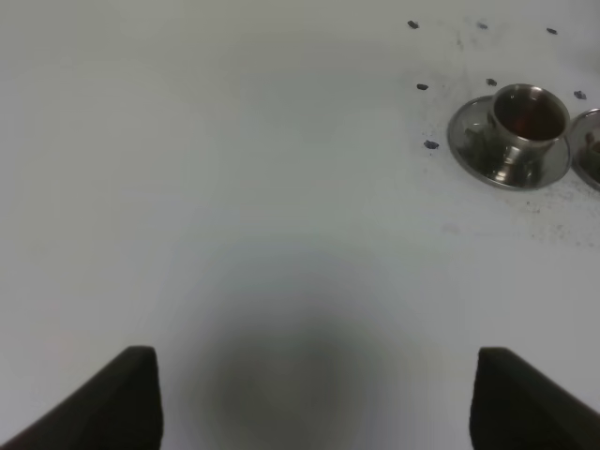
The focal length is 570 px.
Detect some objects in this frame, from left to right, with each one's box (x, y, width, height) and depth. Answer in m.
1. round metal saucer: [447, 96, 124, 94]; 0.429 m
2. metal cup: [487, 84, 83, 85]; 0.424 m
3. round metal saucer: [567, 109, 33, 81]; 0.443 m
4. metal cup: [578, 132, 22, 51]; 0.432 m

